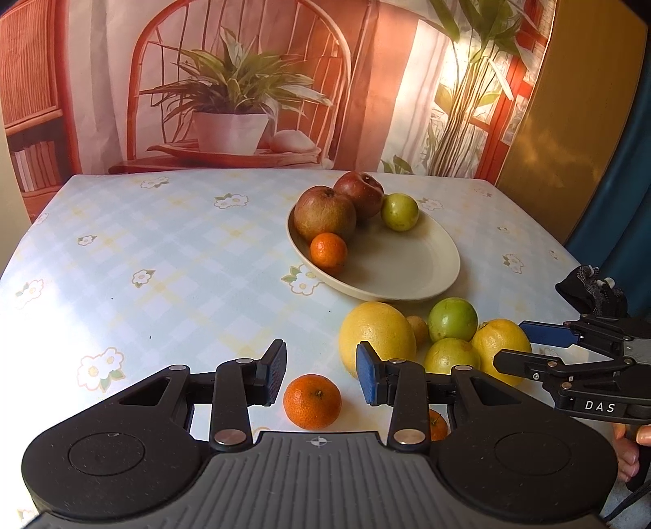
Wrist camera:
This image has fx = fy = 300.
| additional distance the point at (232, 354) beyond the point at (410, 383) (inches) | 5.4 |
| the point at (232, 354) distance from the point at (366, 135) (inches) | 20.9 |
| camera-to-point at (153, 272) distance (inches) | 10.5 |
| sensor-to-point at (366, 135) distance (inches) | 23.0 |
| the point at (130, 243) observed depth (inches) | 11.4 |
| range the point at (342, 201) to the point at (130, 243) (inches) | 9.3 |
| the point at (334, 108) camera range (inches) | 20.4 |
